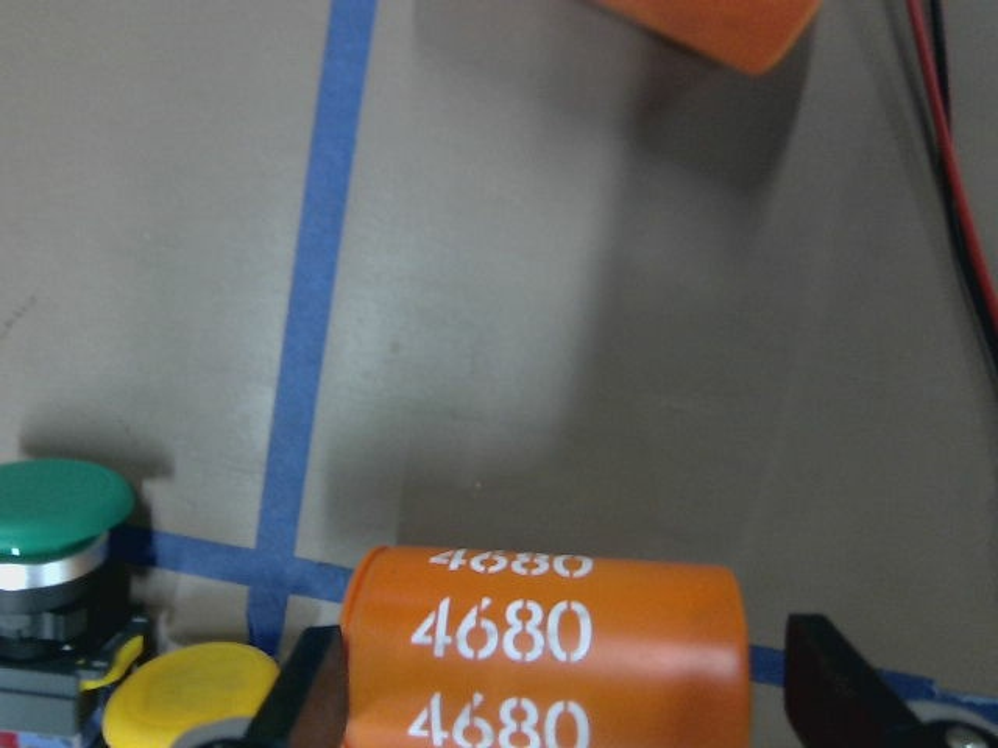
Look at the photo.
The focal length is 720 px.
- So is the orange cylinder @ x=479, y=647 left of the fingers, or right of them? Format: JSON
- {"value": "left"}
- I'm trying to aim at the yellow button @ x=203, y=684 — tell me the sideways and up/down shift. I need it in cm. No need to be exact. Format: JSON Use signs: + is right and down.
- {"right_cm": -8, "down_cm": 1}
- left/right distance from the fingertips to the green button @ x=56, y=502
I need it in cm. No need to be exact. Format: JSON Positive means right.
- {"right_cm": -11}
